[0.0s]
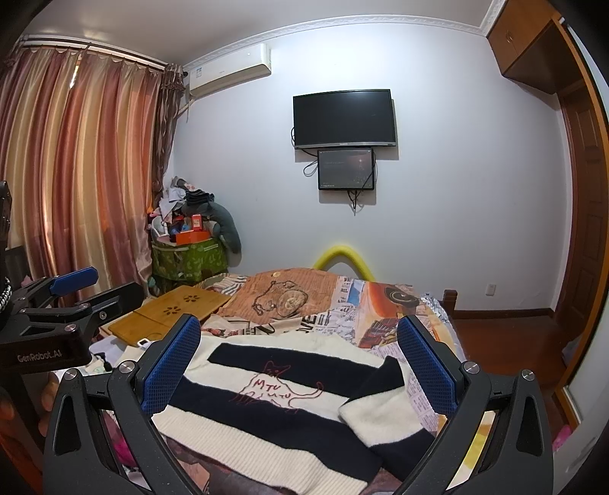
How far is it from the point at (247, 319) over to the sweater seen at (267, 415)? Somewhere around 52.5 centimeters.
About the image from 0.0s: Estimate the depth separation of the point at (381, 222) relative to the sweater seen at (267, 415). About 129.2 centimeters further away.
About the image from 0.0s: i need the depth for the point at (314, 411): Looks like 32.6 centimeters.
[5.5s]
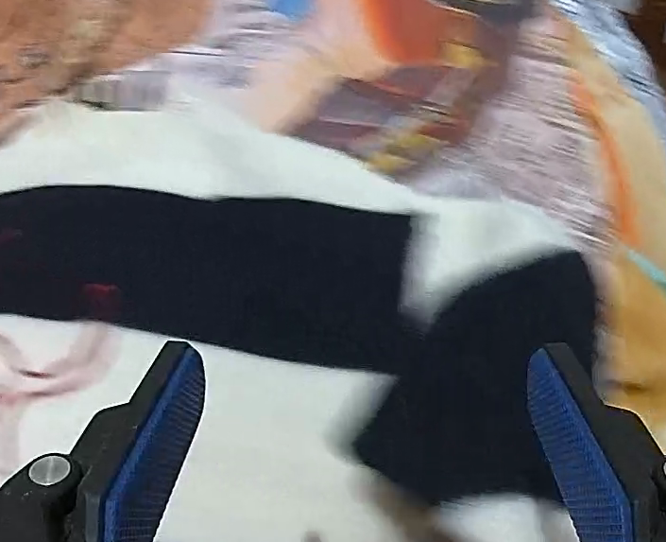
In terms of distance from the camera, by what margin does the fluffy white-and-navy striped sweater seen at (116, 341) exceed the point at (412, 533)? About 6.0 centimeters.
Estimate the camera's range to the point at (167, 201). Somewhere near 32.3 centimeters.
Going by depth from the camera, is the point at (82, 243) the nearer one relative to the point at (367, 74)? Yes
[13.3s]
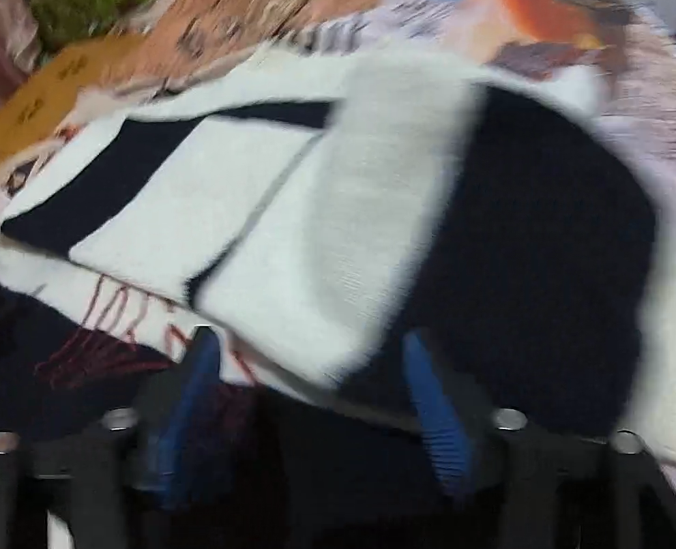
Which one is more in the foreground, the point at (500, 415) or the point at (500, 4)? The point at (500, 415), it seems.
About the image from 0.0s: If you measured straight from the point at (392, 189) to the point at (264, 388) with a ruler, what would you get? About 149.2 centimeters apart.
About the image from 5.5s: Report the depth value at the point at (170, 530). Somewhere near 21.2 centimeters.
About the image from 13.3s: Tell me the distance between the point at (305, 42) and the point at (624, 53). It's about 33.4 centimeters.
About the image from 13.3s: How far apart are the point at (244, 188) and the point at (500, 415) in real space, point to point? Just about 18.6 centimeters.
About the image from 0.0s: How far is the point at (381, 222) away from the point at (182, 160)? About 192.6 centimeters.
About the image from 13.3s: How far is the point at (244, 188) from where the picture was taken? It's roughly 22.6 centimeters from the lens.
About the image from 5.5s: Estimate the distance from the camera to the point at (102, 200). 32.6 centimeters.
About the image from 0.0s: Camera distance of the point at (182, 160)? 201.4 centimeters, roughly.
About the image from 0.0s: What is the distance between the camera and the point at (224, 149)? The camera is 184.5 centimeters from the point at (224, 149).
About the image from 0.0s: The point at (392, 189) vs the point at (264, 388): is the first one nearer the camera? No
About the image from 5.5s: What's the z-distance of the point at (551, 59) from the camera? Its depth is about 45.1 centimeters.
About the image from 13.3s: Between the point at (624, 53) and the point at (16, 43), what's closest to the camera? That's the point at (624, 53).
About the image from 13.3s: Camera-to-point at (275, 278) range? Looks like 18.6 centimeters.
